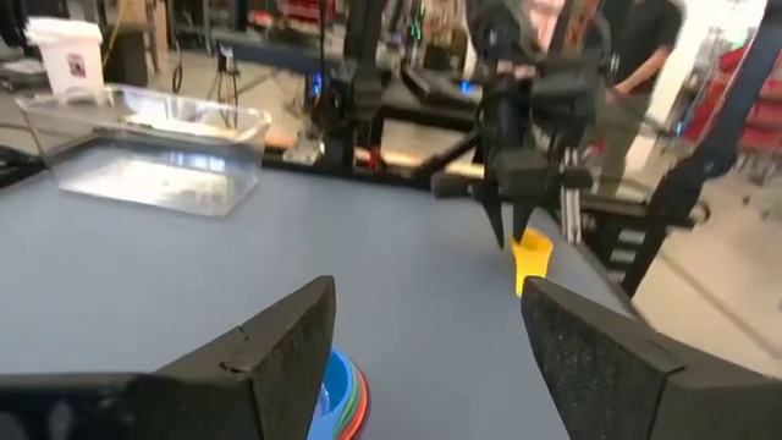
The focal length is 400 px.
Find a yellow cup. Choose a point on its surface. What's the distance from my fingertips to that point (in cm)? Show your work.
Where the fingertips would meet: pixel (431, 293), depth ≈ 11.0 cm
Yellow cup: pixel (530, 251), depth ≈ 48.7 cm
Forward = object depth - fingertip depth = 48.7 - 11.0 = 37.7 cm
Right of the fingertips ≈ 15.8 cm
Down from the fingertips ≈ 1.4 cm
Distance = √(forward² + right² + down²) = √(37.7² + 15.8² + 1.4²) = 40.9 cm
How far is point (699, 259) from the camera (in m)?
2.79
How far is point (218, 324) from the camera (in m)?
0.33
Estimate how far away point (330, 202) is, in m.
0.57
